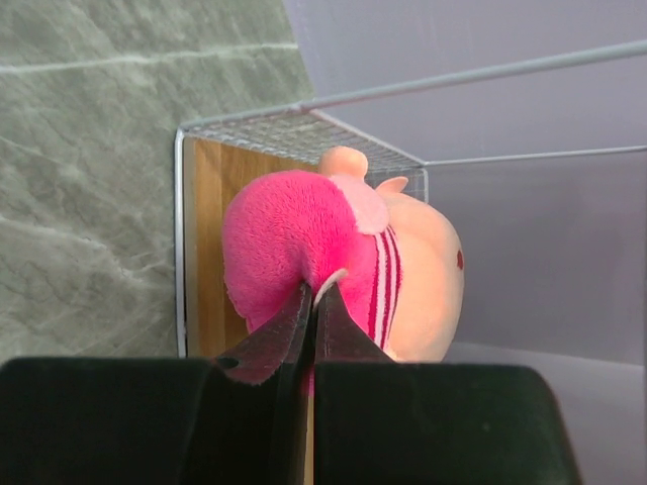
est. distance point column 458, row 342 to point column 316, row 250 (cm): 40.0
point column 458, row 342 vs point column 224, row 200 closest: point column 224, row 200
measured distance point column 224, row 200 to point column 358, row 340 (cm): 16.2
point column 330, row 91 → point column 390, row 299 length (cm): 23.2
point column 164, row 344 camera distance (cm): 20.9
